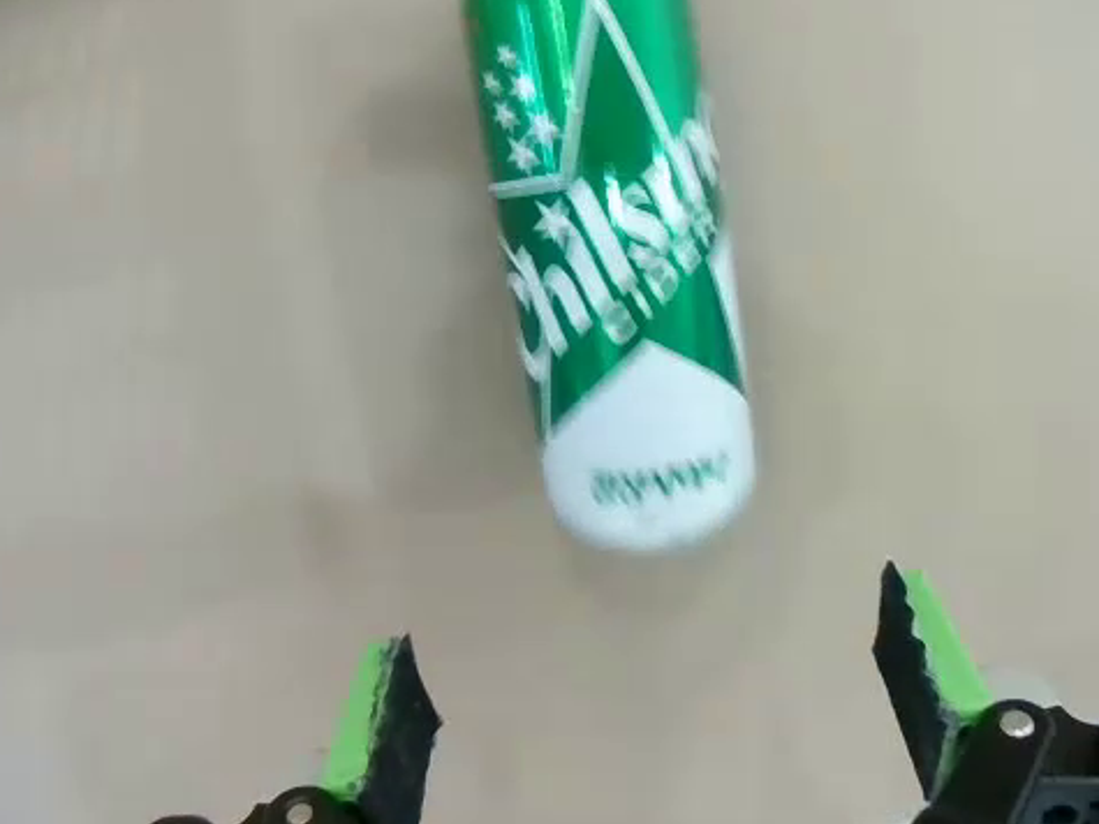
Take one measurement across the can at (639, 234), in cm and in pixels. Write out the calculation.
True size ≈ 4.7 cm
Opposite edges: (504, 257), (721, 221)
Apparent size = √((721 - 504)² + (257 - 221)²) = 220 px
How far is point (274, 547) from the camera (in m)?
0.226
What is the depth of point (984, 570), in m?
0.260
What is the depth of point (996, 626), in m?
0.267
